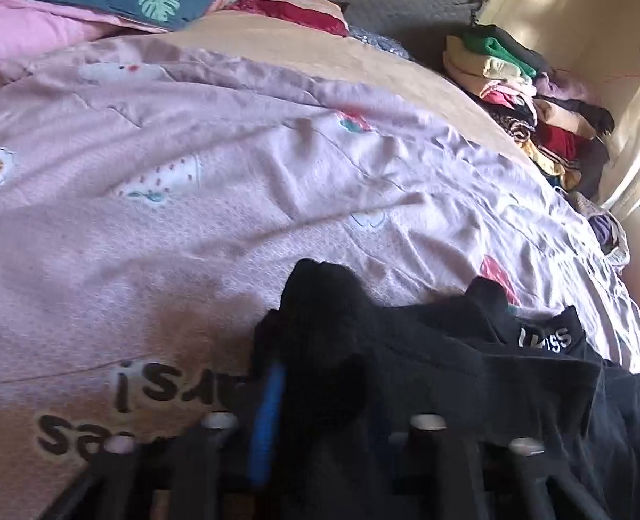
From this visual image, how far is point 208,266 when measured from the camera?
0.166m

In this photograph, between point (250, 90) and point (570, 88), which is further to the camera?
point (570, 88)

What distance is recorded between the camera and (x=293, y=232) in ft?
0.680

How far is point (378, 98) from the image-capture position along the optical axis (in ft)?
1.289

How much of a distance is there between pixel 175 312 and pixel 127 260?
0.040 m

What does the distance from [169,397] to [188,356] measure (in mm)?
21

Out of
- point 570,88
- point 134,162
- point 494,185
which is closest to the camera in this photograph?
point 134,162

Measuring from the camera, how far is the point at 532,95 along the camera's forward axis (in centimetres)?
119.4

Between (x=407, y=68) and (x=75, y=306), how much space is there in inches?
50.96

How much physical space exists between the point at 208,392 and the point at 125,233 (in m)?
0.098

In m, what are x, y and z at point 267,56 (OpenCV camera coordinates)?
(-0.105, -0.414, 0.567)

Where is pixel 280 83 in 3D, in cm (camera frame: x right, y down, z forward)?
(-4.5, -20.5, 34.0)

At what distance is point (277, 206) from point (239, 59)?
291mm

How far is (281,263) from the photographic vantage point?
0.187 meters

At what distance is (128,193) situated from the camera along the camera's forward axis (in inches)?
6.88

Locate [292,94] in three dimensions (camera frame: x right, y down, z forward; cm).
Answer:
(-3.1, -19.3, 34.7)

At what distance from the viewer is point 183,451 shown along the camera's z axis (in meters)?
0.060

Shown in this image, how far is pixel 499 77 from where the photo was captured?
45.78 inches

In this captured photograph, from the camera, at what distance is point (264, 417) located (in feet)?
0.247

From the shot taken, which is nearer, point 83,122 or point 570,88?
point 83,122

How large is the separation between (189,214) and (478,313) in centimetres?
19.2

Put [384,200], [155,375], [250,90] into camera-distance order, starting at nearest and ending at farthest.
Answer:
[155,375] → [384,200] → [250,90]

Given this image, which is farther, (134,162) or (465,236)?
(465,236)
